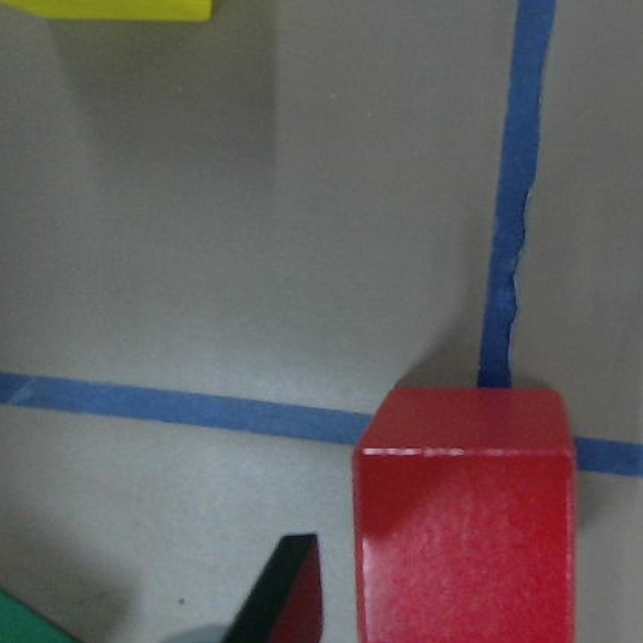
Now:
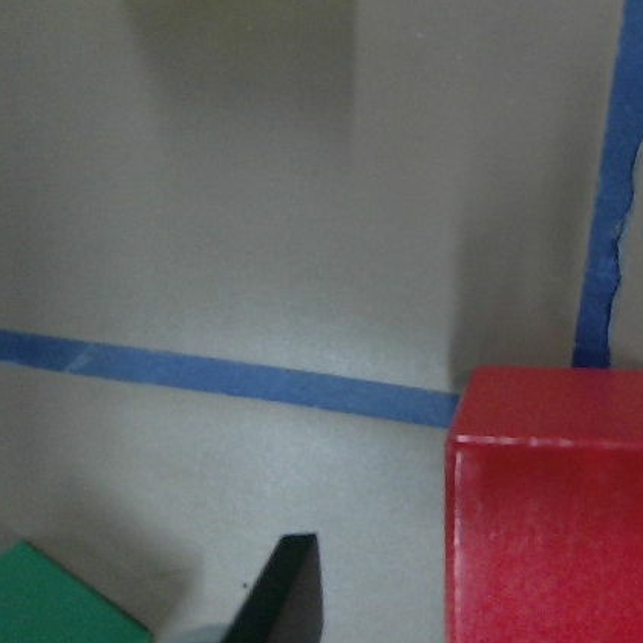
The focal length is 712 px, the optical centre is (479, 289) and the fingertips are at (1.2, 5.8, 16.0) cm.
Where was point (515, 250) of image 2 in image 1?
[423, 284]
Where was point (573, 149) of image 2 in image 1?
[470, 194]
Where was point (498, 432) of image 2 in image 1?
[400, 444]
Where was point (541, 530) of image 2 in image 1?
[438, 530]
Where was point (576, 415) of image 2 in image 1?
[471, 429]
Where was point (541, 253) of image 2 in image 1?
[446, 286]
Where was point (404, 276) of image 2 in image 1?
[325, 309]
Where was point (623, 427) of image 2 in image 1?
[510, 437]
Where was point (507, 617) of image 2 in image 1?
[411, 610]
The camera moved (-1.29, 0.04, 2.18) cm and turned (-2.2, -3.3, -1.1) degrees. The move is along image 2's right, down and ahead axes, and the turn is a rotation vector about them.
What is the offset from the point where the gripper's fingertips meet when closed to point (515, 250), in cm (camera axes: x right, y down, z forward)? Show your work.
Same point in image 1: (423, 284)
Lens distortion: small
Without the rotation = (423, 284) rotated by (2.2, 3.3, 1.1) degrees = (464, 256)
Parallax in x = 464 - 515 = -51 px
Pixels from centre = 464 - 479 = -15 px
Depth = (focal length · move right - pixels from centre · move ahead) / parallax = (712 · (-1.29) - (-15) · 2.18) / (-51) = (-918.48 - (-32.7)) / (-51) = -885.78 / (-51) = 17.4 cm
Right of the camera = (x - centre x) · depth / focal length = (515 - 479) · 17.4 / 712 = 0.9 cm
Down from the camera = (y - centre y) · depth / focal length = (250 - 289) · 17.4 / 712 = -1.0 cm
From the fingertips = (right, down, depth) - fingertips = (0.9, -1.0, 17.4) - (1.2, 5.8, 16.0) = (-0.3, -6.8, 1.4) cm
Would the fingertips close on that exact spot? no
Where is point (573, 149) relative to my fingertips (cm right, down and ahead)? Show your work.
Same point in image 1: (470, 194)
Lens distortion: small
Without the rotation = (470, 194) rotated by (2.2, 3.3, 1.1) degrees = (513, 166)
Parallax in x = 513 - 573 = -60 px
Pixels from centre = 513 - 479 = 34 px
Depth = (focal length · move right - pixels from centre · move ahead) / parallax = (712 · (-1.29) - 34 · 2.18) / (-60) = (-918.48 - 74.12) / (-60) = -992.6 / (-60) = 16.5 cm
Right of the camera = (x - centre x) · depth / focal length = (573 - 479) · 16.5 / 712 = 2.2 cm
Down from the camera = (y - centre y) · depth / focal length = (149 - 289) · 16.5 / 712 = -3.2 cm
From the fingertips = (right, down, depth) - fingertips = (2.2, -3.2, 16.5) - (1.2, 5.8, 16.0) = (1.0, -9.0, 0.5) cm
Would the fingertips close on that exact spot? no
